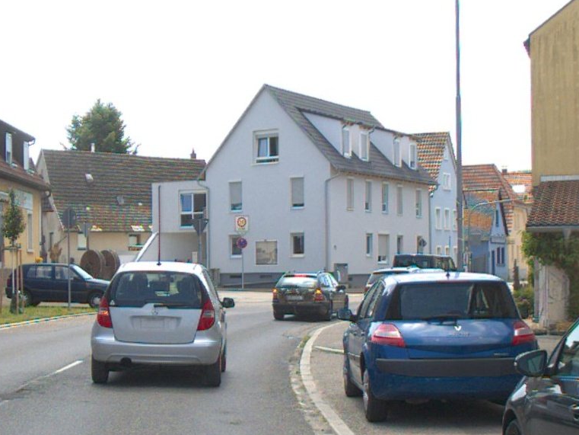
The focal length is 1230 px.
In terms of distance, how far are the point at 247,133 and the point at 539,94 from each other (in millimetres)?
42347

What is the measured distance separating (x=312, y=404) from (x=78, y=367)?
5274 millimetres

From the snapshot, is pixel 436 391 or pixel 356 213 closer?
pixel 436 391

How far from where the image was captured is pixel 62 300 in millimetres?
40267

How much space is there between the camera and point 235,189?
242ft

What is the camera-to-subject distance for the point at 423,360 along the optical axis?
12051mm

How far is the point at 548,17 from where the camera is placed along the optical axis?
1246 inches

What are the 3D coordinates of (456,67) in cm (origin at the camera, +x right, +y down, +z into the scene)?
(331, -283, 2511)

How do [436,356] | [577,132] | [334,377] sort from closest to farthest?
[436,356] → [334,377] → [577,132]

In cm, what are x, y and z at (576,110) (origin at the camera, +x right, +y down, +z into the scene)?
(709, -250, 3154)

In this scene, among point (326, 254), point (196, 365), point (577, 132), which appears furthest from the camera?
point (326, 254)

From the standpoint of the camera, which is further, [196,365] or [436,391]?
[196,365]

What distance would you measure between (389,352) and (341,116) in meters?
60.1

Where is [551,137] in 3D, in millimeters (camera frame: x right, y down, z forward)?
(6527, -1894, 31661)

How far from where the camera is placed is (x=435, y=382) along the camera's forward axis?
11993 mm

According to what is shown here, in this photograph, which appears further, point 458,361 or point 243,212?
point 243,212

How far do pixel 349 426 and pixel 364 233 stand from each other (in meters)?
61.9

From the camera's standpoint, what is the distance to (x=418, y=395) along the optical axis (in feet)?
39.5

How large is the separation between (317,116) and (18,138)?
2268 cm

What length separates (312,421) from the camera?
41.8 ft

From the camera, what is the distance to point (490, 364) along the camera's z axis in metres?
11.7

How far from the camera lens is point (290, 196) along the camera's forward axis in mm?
71399

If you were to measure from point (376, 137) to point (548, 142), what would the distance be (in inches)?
1892
